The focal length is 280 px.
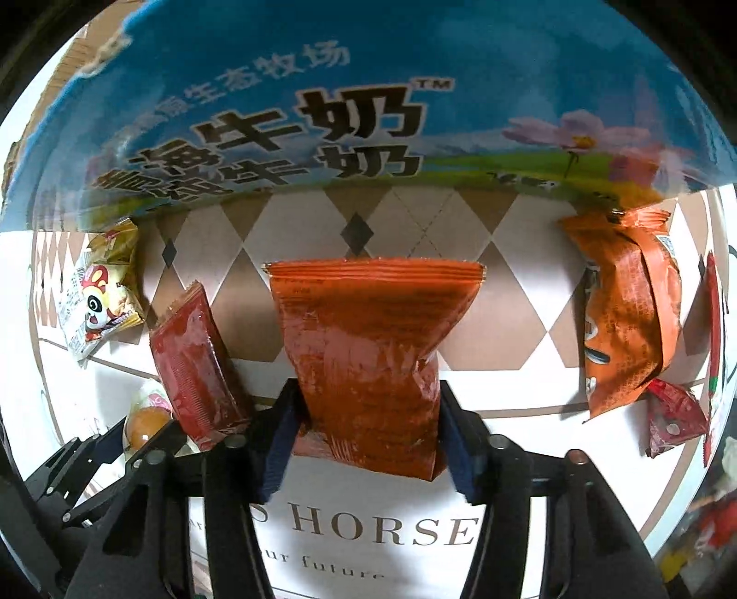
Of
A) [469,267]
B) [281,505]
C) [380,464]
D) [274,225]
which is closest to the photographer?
[469,267]

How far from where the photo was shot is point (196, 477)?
6.2cm

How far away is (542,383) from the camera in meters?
0.11

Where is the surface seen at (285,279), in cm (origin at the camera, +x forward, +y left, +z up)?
(8.8, 2.6, 1.1)

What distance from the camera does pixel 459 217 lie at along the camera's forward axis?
0.10 metres

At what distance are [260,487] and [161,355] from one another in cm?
10.1

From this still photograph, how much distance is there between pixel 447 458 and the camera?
83 millimetres

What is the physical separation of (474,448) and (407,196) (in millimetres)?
92

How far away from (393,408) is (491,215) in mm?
82

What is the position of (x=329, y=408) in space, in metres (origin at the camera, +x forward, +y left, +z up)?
(0.094, 0.013, -0.033)

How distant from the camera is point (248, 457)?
2.69 inches

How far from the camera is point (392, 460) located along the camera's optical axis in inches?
3.68

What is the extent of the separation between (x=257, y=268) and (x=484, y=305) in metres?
0.10

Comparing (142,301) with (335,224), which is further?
(142,301)

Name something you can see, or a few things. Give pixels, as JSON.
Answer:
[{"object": "box wall", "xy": [323, 115]}]

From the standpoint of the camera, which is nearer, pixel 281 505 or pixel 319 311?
pixel 319 311

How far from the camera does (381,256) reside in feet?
0.36

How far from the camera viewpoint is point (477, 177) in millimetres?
93
